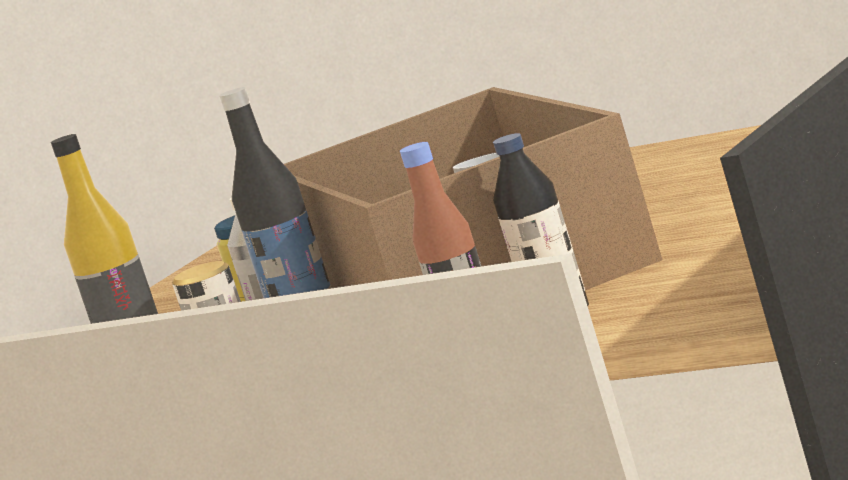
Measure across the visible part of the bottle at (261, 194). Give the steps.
Actual size ≈ 7.5 cm
Opposite edges: (233, 204), (297, 183)
Apparent size = √((297 − 233)² + (204 − 183)²) = 67 px
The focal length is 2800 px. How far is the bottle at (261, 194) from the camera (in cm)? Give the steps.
Depth = focal length × actual size ÷ apparent size = 2800 × 7.5 ÷ 67 = 313.4 cm
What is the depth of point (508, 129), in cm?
336.3
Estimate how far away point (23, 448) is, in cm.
269.8
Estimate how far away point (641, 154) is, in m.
3.585
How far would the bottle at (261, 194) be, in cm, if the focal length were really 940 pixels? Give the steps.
Depth = focal length × actual size ÷ apparent size = 940 × 7.5 ÷ 67 = 105.2 cm
